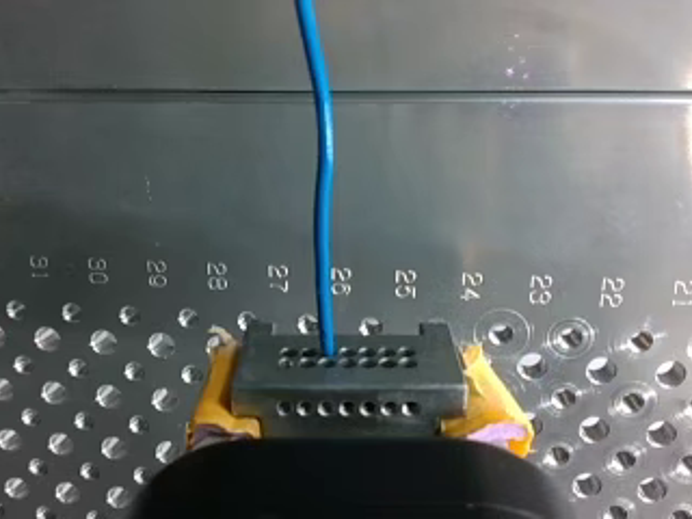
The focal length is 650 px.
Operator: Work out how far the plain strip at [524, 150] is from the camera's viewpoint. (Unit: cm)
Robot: 18.6 cm or so.
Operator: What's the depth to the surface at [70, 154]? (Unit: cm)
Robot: Approximately 20.2 cm.
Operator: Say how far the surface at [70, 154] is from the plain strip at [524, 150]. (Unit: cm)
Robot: Straight line: 13.7 cm.
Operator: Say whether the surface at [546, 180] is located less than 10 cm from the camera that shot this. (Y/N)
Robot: N
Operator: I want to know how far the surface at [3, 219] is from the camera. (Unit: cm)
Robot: It's 21.1 cm away.
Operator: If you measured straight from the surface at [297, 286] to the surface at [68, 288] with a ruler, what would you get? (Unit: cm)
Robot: Close to 7.7 cm.
